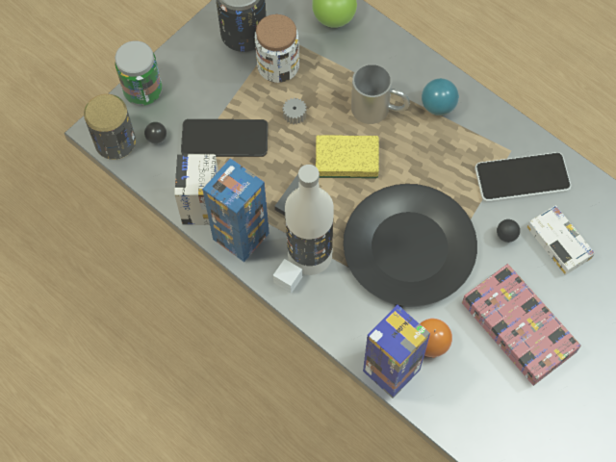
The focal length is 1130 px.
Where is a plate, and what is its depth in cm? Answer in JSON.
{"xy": [410, 244], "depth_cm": 192.6}
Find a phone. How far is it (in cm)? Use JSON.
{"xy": [523, 177], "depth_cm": 197.4}
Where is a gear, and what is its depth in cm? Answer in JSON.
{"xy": [295, 111], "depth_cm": 201.6}
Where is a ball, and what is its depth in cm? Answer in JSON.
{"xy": [508, 230], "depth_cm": 189.9}
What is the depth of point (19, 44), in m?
2.849
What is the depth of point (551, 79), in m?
2.794
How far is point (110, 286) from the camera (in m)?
2.574
